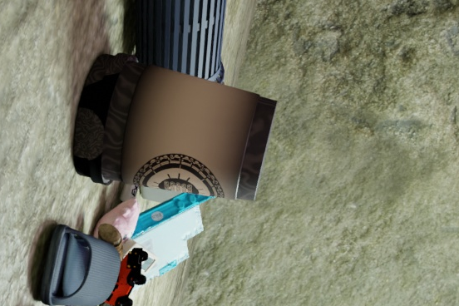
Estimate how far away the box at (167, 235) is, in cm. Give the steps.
Edges: (211, 197), (148, 278)
Physical size: about 17.9 cm
Apparent size = sqrt((211 - 148)^2 + (278 - 197)^2) = 103 px
Focal length: about 760 px
Depth = focal length * physical size / apparent size = 760 * 17.9 / 103 = 132.1 cm
